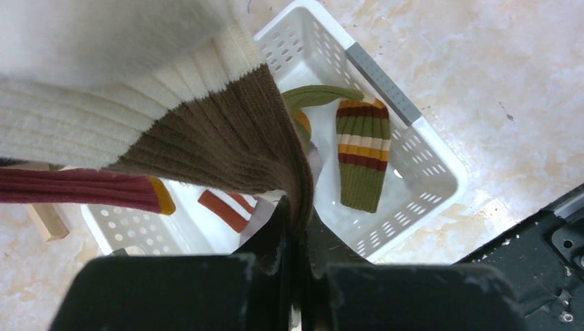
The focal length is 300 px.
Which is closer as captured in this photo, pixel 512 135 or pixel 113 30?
pixel 113 30

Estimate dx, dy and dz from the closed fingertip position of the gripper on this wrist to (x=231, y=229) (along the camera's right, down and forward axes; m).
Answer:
(-0.075, 0.053, 0.190)

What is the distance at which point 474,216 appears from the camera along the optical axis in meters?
0.289

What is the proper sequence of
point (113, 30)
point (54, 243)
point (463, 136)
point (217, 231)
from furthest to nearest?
point (54, 243) > point (217, 231) > point (463, 136) > point (113, 30)

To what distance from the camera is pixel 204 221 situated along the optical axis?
34.6cm

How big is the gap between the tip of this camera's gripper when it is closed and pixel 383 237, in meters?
0.126

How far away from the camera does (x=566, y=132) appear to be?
0.907 feet

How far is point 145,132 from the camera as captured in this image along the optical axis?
8.1 centimetres

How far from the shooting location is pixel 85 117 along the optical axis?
0.241ft

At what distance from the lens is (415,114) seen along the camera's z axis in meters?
0.226

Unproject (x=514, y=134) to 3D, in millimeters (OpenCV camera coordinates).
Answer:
(211, -30, 285)

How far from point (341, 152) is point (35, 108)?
0.806ft

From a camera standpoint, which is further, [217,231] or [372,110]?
[217,231]

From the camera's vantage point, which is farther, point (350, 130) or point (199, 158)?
point (350, 130)

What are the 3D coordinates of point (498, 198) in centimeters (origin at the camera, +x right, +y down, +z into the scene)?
(19.5, 3.2, 28.6)

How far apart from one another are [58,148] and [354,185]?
23.4 cm

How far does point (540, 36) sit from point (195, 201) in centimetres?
39.7

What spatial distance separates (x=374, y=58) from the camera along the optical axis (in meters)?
0.317

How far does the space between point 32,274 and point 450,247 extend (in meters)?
0.527

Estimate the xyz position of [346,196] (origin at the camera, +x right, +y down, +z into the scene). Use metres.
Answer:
(0.047, 0.030, 0.283)

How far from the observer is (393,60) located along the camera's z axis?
12.34 inches

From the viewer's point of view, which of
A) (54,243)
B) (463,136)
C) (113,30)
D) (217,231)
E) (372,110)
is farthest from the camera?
(54,243)

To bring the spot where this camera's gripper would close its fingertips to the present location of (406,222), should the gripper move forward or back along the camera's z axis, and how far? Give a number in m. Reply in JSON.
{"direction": "forward", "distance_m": 0.089}

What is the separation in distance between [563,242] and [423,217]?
15.6 cm

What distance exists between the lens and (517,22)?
11.40 inches

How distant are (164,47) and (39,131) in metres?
0.036

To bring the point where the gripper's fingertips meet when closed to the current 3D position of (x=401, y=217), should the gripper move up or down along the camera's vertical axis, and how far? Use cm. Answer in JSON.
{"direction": "down", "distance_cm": 2.7}
